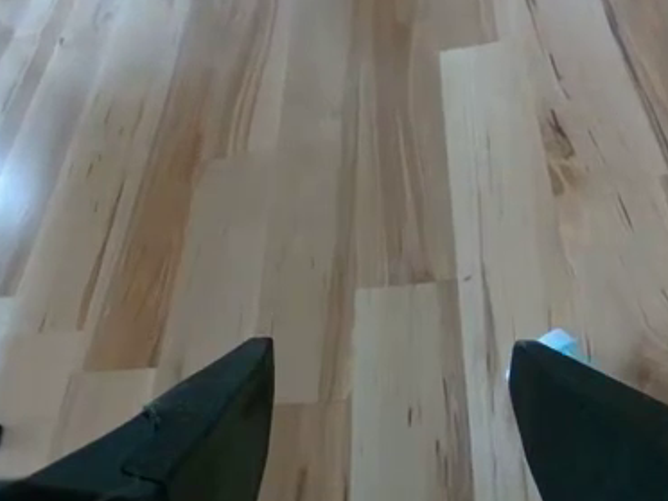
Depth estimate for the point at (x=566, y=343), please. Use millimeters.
196 millimetres, roughly.
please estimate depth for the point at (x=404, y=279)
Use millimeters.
247 millimetres or so.
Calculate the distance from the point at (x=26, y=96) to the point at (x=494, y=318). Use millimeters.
Close to 340 millimetres.
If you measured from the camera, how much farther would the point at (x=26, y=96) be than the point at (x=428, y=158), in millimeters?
By about 114 millimetres.
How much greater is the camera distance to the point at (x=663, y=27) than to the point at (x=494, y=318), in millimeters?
Just about 59 millimetres.
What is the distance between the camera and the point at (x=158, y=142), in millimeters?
It's roughly 333 millimetres from the lens.
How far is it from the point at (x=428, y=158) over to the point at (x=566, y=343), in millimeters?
~117 millimetres
